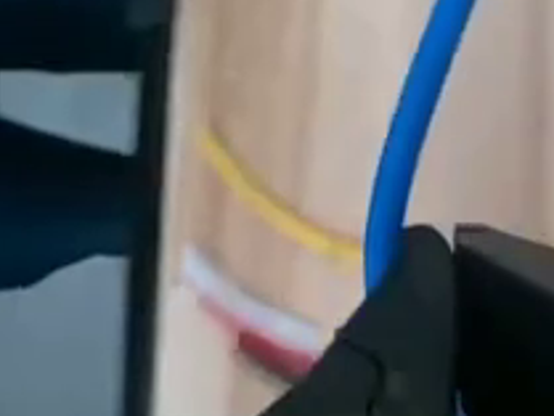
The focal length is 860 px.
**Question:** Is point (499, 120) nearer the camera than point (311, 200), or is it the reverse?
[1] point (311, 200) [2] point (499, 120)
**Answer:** [2]

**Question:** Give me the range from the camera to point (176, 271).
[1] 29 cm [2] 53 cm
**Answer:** [1]

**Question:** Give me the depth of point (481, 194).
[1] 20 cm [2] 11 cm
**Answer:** [1]

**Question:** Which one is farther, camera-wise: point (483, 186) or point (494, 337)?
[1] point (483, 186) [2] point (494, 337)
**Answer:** [1]

